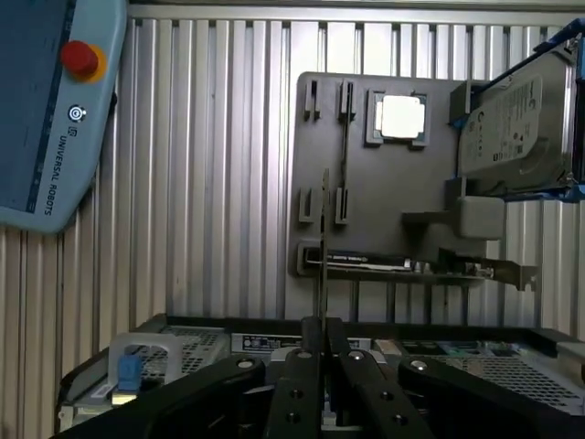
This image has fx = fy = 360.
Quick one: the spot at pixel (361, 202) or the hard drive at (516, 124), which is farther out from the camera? The spot at pixel (361, 202) lies farther out.
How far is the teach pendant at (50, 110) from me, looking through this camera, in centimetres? It's roughly 34.8 centimeters from the lens.
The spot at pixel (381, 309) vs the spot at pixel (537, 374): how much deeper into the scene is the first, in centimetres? Approximately 9.3 centimeters.
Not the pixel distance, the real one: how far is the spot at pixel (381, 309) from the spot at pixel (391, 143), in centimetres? Best guess: 17.7 centimeters.
